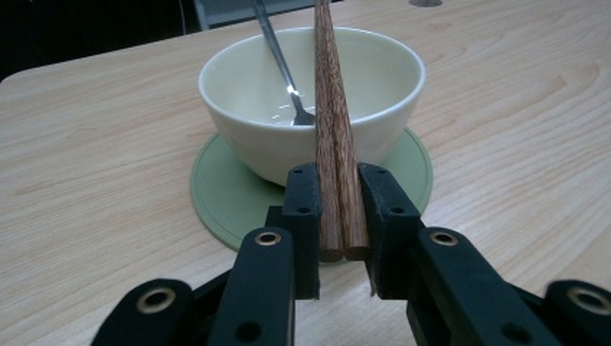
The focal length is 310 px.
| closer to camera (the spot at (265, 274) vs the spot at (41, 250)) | The spot at (265, 274) |
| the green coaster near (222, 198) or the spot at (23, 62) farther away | The spot at (23, 62) |
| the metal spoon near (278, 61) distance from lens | 21 cm |
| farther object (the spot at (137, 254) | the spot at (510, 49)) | The spot at (510, 49) |
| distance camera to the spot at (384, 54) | 20 cm |
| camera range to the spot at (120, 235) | 18 cm |
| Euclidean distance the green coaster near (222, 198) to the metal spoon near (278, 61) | 10 cm |
